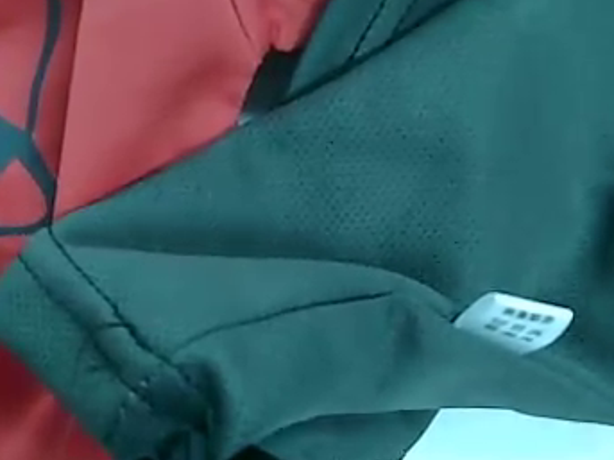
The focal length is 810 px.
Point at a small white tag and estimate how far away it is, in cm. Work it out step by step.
Position in the image: (514, 319)
Edges: (461, 311), (563, 335)
Apparent size = √((563 - 461)² + (335 - 311)²) = 105 px
Actual size ≈ 2.2 cm
Distance = focal length · actual size / apparent size = 810 · 2.2 / 105 = 17.0 cm
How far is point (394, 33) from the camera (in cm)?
15.6
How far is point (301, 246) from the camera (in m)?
0.155
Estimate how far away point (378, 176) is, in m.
0.152
